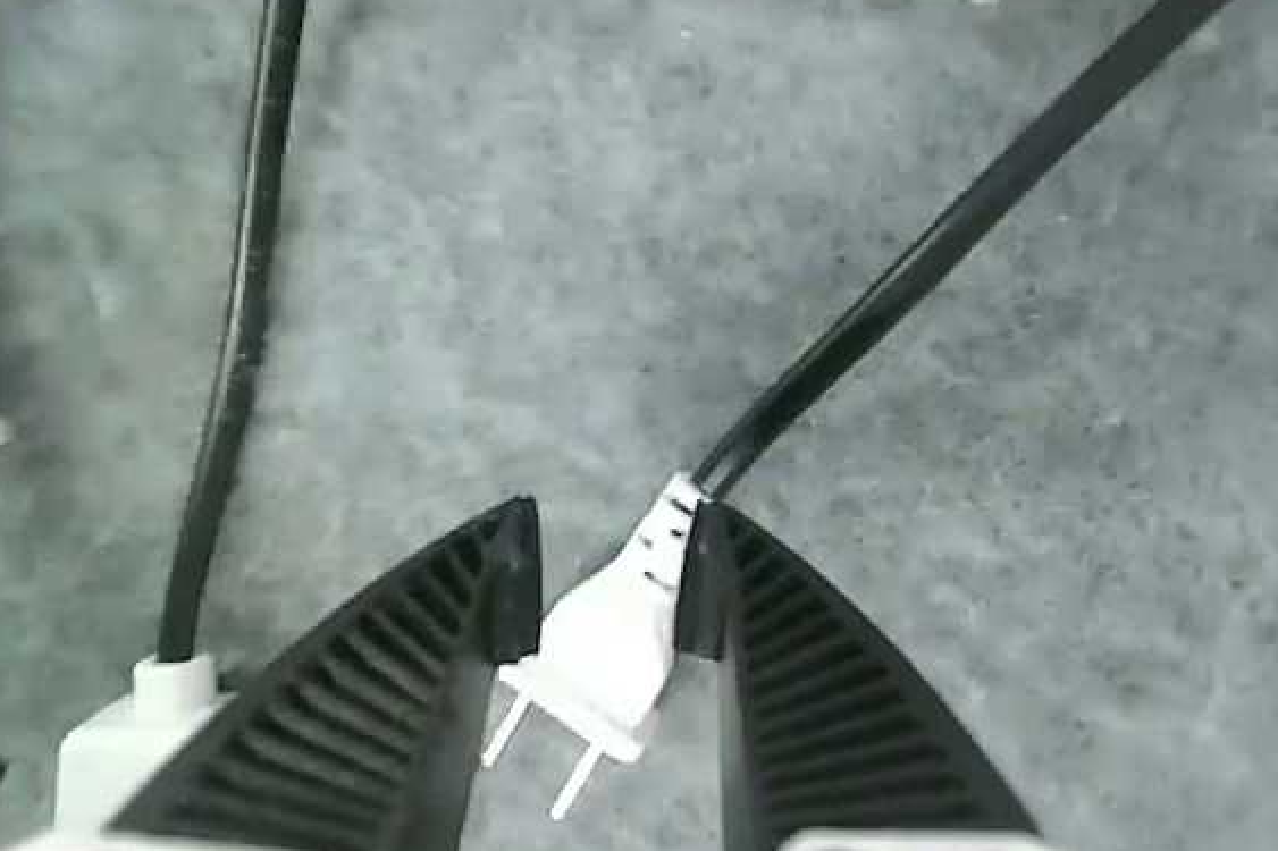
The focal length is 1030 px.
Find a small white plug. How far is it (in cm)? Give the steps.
Location: (602, 650)
Opposite edges: (561, 599), (664, 685)
Size in pixels = √((664 − 561)² + (685 − 599)²) = 134 px
Physical size ≈ 2.1 cm
Depth = focal length × physical size / size in pixels = 1030 × 2.1 / 134 = 16.1 cm
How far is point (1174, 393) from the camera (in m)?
0.14
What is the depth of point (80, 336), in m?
0.18
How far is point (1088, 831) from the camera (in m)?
0.15
